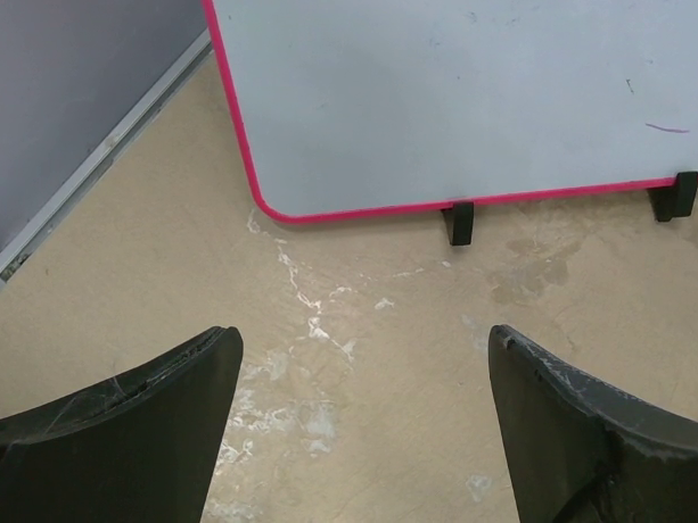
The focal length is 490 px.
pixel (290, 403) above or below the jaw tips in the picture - Below.
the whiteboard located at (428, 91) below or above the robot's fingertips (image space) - Above.
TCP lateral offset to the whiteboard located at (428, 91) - 31 millimeters right.
